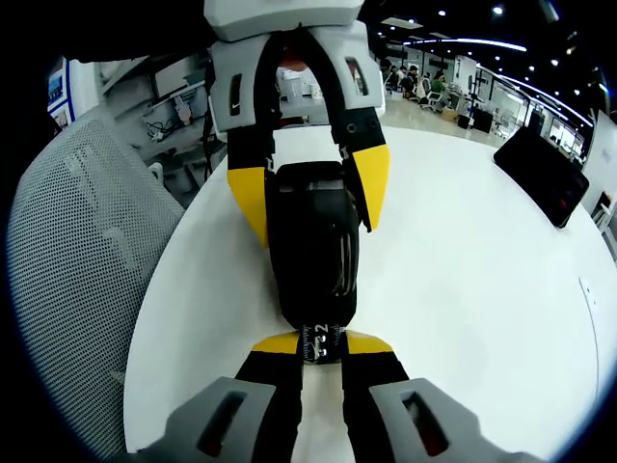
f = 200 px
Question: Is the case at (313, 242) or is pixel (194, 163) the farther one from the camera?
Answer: Pixel (194, 163).

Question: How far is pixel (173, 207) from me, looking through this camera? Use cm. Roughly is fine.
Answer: 21 cm.

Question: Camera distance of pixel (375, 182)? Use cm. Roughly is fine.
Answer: 11 cm.

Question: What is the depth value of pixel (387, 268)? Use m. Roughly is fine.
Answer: 0.16 m.

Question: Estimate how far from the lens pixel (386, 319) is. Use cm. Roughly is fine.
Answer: 13 cm.

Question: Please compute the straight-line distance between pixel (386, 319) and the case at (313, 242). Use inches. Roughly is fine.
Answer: 3 in.

